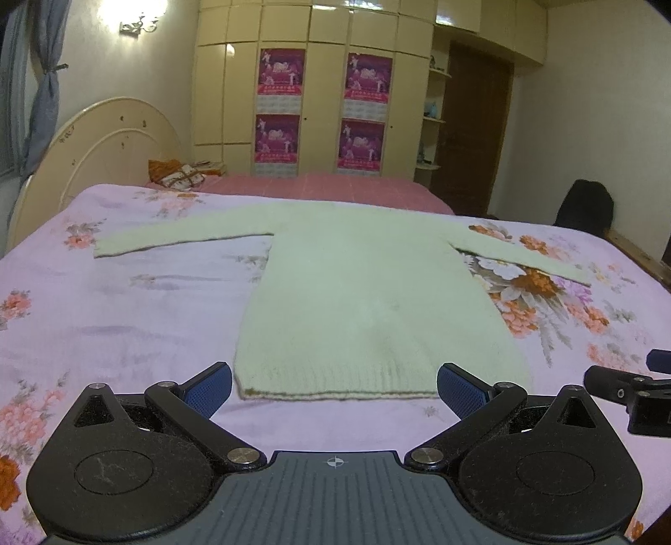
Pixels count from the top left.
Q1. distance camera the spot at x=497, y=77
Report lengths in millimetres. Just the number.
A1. 2429

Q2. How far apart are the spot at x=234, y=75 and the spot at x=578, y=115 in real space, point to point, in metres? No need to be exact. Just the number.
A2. 2.92

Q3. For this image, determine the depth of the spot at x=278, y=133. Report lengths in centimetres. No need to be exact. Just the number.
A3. 235

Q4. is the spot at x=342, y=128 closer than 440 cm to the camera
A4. yes

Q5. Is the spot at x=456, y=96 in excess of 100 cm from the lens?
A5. yes

